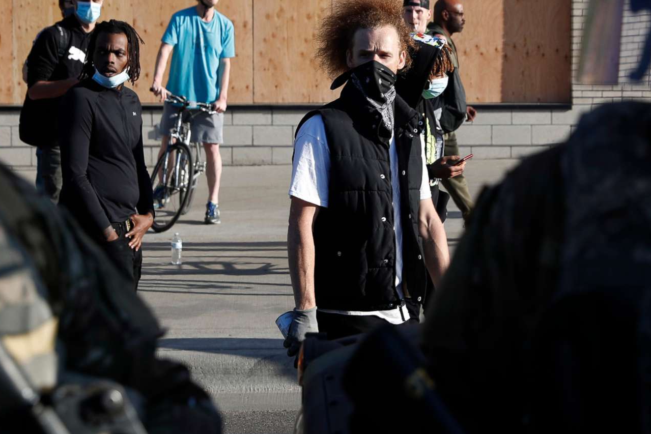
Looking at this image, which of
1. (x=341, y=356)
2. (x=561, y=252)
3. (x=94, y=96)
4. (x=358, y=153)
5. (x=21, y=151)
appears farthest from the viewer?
(x=21, y=151)

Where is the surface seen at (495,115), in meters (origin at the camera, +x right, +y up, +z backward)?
(1.96, 1.17, -14.24)

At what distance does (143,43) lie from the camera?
14.1m

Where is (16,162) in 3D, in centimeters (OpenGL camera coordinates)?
(-355, 63, -1423)

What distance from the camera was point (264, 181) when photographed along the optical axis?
13227 mm

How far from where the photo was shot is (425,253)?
4.94 metres

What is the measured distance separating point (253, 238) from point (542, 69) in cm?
555

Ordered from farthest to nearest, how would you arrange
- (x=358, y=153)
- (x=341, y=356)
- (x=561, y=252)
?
1. (x=358, y=153)
2. (x=341, y=356)
3. (x=561, y=252)

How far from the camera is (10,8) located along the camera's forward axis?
14038 mm

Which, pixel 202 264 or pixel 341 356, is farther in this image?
pixel 202 264

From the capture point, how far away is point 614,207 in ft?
5.75

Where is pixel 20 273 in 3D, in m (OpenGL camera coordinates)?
(-0.44, -0.08, -1.80)

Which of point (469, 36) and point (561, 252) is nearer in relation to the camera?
point (561, 252)

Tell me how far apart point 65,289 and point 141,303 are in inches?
8.0

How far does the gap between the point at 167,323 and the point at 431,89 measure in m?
2.10

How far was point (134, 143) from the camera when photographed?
5.84 metres

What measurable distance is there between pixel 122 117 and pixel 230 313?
2193mm

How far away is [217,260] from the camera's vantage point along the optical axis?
30.7 feet

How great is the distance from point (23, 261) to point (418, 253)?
2.91 metres

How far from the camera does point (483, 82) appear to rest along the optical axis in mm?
14375

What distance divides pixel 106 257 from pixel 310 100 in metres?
12.3

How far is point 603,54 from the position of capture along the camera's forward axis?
6.37ft

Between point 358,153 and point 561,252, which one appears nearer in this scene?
point 561,252
